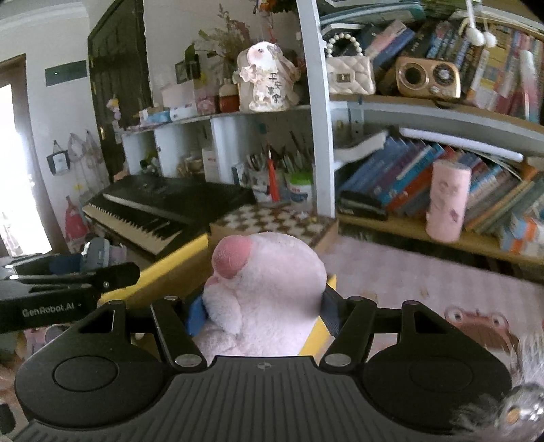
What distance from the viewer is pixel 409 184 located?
1.713 ft

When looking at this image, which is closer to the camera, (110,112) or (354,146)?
(354,146)

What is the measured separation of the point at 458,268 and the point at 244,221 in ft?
1.686

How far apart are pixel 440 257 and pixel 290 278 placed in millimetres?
563

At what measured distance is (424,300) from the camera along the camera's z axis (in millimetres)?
368

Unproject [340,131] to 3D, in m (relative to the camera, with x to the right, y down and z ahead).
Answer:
(0.215, -0.262, 0.647)

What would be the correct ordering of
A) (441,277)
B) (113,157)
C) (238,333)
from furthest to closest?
1. (113,157)
2. (441,277)
3. (238,333)

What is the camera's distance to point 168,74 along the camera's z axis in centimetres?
113.5

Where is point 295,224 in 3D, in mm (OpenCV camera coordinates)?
(75, -3, 578)

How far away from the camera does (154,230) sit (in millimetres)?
710

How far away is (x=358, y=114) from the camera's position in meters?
0.692

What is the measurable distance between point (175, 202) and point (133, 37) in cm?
136.3

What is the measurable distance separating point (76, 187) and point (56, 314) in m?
2.508

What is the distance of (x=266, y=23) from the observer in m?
0.630

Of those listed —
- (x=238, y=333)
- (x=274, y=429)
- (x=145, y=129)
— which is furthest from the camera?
(x=145, y=129)

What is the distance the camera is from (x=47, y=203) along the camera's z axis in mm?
1747

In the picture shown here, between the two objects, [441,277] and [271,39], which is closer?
[441,277]

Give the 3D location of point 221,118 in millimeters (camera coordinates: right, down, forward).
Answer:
(-139, -368, 809)

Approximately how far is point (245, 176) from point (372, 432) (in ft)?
3.022

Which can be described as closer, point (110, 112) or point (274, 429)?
point (274, 429)

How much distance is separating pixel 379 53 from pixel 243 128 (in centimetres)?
58.6

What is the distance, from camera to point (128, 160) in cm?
127.9

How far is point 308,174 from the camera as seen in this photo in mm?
725
